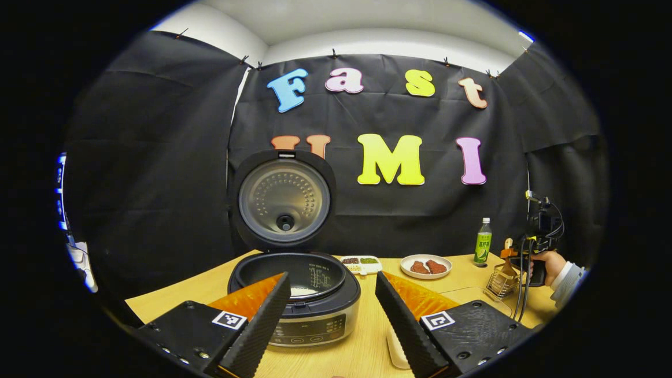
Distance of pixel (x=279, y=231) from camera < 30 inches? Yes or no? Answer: yes
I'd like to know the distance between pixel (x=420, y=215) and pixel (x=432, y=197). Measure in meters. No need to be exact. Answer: approx 0.13 meters
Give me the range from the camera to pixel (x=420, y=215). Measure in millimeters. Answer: About 874 millimeters.
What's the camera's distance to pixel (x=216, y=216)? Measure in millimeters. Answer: Depth: 838 millimeters.
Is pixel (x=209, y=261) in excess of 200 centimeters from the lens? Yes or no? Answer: no
